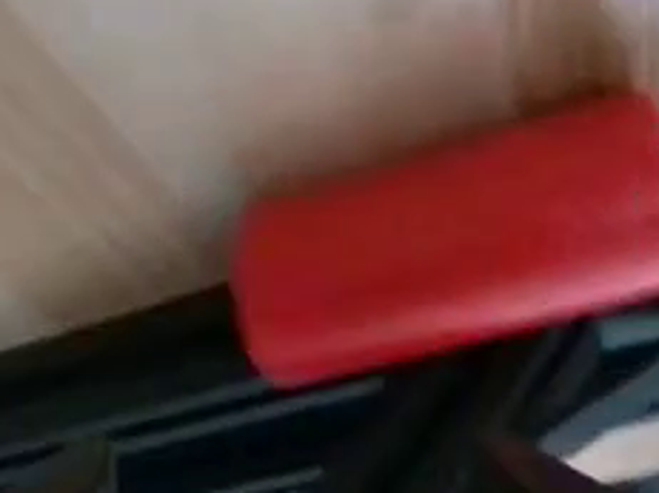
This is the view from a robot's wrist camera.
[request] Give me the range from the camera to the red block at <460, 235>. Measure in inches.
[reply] 5.3 in
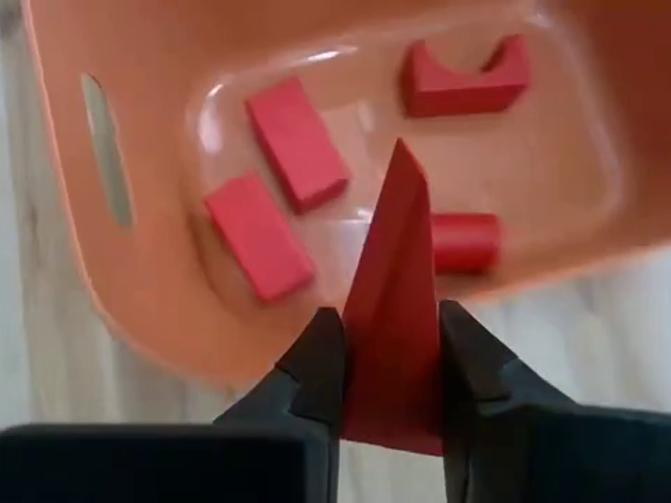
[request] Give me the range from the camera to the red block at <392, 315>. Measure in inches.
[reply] 3.2 in
